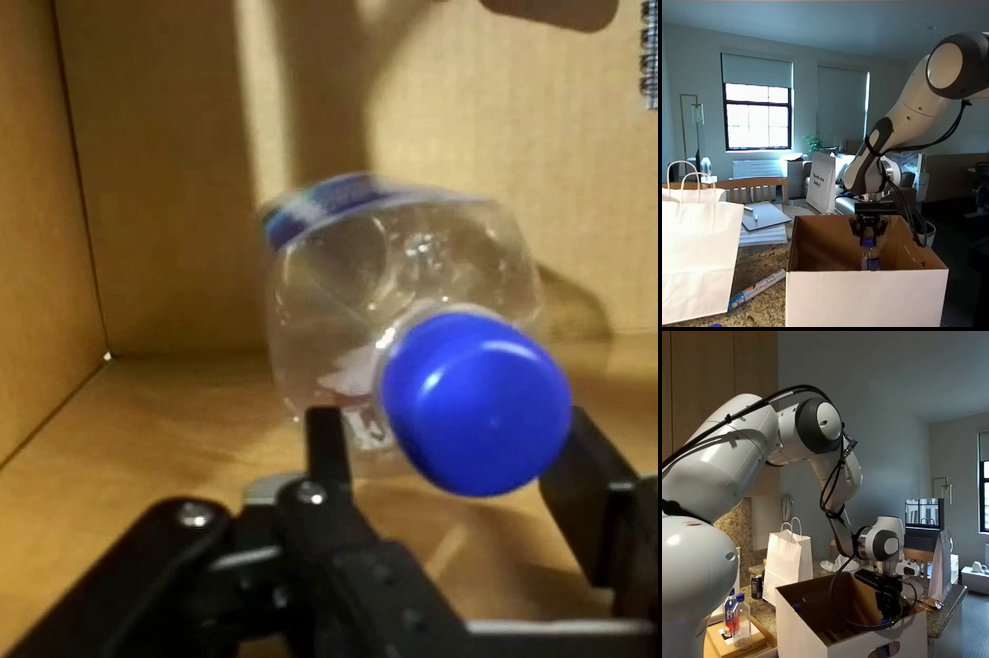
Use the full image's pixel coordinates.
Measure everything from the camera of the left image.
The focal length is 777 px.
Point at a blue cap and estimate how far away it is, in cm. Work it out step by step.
Pixel: (479, 403)
Opposite edges: (411, 465), (535, 341)
Size in the image = √((535 - 411)² + (465 - 341)²) = 175 px
Physical size ≈ 3.1 cm
Distance from the camera = focal length · physical size / size in the image = 777 · 3.1 / 175 = 13.8 cm
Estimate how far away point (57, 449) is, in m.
0.229
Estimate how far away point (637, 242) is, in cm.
29.8
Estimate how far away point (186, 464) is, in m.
0.214
